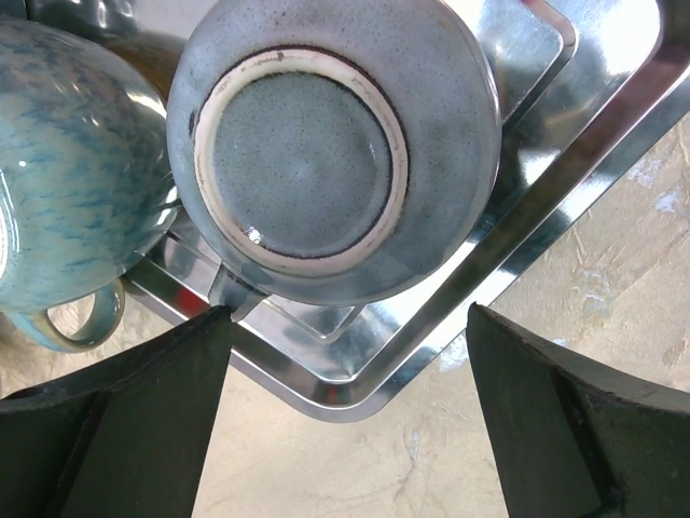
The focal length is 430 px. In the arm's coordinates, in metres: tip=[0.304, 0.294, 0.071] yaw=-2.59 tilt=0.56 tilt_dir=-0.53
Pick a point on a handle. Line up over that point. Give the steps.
Handle: at (37, 324)
Spot straight below the gripper: (385, 259)
Offset right in the picture: about -0.132 m
Offset up in the picture: about -0.016 m
Picture right, in the arm's axes = (cos(yaw), sin(yaw)) = (cos(-2.59), sin(-2.59)) = (-0.852, -0.524)
Picture up, in the arm's axes = (-sin(yaw), cos(yaw)) = (0.524, -0.852)
Move = offset right * picture right + offset up * picture up = -0.132 * (-0.852, -0.524) + (-0.016) * (0.524, -0.852) = (0.104, 0.083) m
Target = tip + move = (0.304, 0.294) + (0.104, 0.083) = (0.408, 0.377) m
Distance to move = sqrt(0.104^2 + 0.083^2) = 0.133 m
Lined up before moving (within 0.02 m)? 0.133 >= 0.02, so no
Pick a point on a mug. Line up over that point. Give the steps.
Mug: at (90, 193)
Spot straight below the gripper: (385, 259)
Offset right in the picture: about -0.083 m
Offset up in the picture: about 0.043 m
Picture right, in the arm's axes = (cos(yaw), sin(yaw)) = (cos(-2.59), sin(-2.59)) = (-0.852, -0.524)
Picture up, in the arm's axes = (-sin(yaw), cos(yaw)) = (0.524, -0.852)
Move = offset right * picture right + offset up * picture up = -0.083 * (-0.852, -0.524) + 0.043 * (0.524, -0.852) = (0.093, 0.007) m
Target = tip + move = (0.304, 0.294) + (0.093, 0.007) = (0.397, 0.301) m
Distance to move = sqrt(0.093^2 + 0.007^2) = 0.093 m
Lined up before moving (within 0.02 m)? 0.093 >= 0.02, so no
